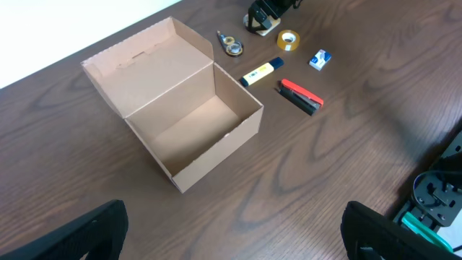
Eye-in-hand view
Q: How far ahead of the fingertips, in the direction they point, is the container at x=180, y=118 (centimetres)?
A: 38.4
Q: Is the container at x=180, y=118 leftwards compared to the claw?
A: Yes
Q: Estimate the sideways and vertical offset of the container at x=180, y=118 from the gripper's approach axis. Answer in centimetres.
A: 11.0 to the left, 12.4 down
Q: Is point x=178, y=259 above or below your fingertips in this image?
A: Below
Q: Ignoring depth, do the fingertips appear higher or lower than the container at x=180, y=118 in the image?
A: Lower
